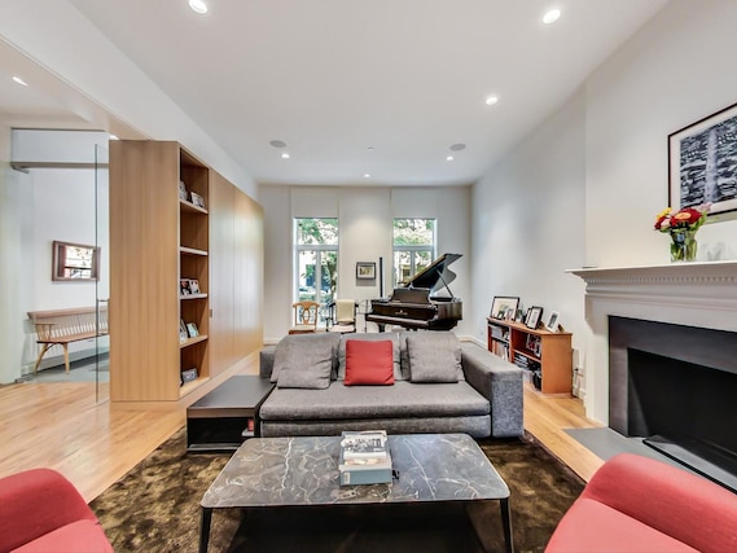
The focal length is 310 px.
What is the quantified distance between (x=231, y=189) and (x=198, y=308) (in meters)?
1.77

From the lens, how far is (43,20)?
7.00 ft

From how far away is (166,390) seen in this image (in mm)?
3233

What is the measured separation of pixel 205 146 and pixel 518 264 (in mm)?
4848

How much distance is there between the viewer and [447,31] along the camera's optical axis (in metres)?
2.50

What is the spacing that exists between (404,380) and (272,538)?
1.61 metres

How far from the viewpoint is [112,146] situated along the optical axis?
127 inches

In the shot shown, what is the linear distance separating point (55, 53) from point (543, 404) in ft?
16.9

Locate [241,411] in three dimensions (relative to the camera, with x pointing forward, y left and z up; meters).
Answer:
(2.36, 0.95, -1.01)

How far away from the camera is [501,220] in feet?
17.6

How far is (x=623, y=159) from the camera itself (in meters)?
2.71

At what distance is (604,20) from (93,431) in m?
5.40

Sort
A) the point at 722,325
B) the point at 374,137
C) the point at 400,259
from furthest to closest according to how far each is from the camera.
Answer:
the point at 400,259 > the point at 374,137 > the point at 722,325

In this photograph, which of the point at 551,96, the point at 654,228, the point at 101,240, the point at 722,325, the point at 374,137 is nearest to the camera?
the point at 722,325

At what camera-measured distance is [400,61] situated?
2861 millimetres

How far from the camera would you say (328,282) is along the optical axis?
7002mm

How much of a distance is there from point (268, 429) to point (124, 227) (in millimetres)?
2558

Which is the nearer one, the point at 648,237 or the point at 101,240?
the point at 648,237

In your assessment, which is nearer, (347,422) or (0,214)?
(347,422)

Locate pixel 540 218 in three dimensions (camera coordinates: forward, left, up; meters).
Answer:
(4.16, -2.30, 0.77)

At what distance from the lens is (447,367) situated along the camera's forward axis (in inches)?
113

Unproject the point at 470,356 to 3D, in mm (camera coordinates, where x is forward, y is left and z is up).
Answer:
(2892, -947, -744)

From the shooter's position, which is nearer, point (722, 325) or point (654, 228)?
point (722, 325)
